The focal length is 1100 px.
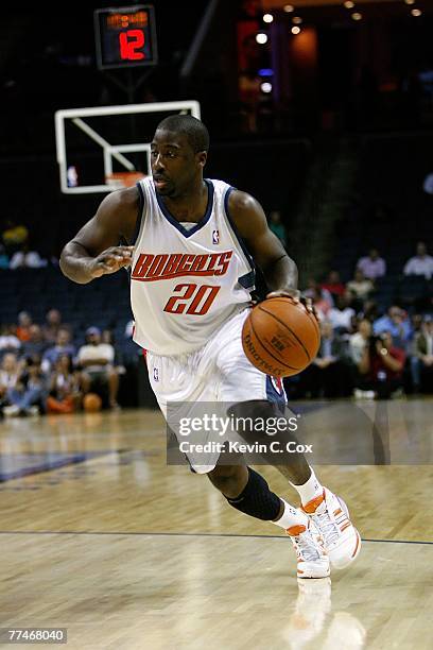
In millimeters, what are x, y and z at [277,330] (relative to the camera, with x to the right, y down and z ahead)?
(225, 22, 4074)

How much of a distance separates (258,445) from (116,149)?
964 cm

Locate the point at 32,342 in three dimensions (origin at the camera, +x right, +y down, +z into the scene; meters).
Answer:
(-2.78, 0.26, 16.66)

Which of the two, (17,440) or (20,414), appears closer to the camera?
(17,440)

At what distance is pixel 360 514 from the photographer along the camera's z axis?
242 inches

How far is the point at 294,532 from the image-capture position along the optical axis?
4699mm

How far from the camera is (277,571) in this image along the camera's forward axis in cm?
475

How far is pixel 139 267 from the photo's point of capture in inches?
178

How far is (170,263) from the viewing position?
450 cm

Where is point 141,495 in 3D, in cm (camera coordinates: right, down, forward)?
(-49, 113, 729)

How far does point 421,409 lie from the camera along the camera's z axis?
12734mm

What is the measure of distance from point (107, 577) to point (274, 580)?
0.72m

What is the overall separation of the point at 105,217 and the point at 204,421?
0.92 meters

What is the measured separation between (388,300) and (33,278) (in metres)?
6.12

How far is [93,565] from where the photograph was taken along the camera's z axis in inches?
198

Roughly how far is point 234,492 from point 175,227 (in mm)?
1131

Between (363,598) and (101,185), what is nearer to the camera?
(363,598)

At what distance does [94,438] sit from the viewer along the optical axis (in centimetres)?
1151

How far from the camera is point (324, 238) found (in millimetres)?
19828

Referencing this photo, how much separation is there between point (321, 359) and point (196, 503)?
8.33 metres

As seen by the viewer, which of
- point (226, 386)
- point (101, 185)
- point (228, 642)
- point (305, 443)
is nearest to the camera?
point (228, 642)

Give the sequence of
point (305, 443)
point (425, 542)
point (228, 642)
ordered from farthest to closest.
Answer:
point (305, 443), point (425, 542), point (228, 642)

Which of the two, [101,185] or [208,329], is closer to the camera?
[208,329]
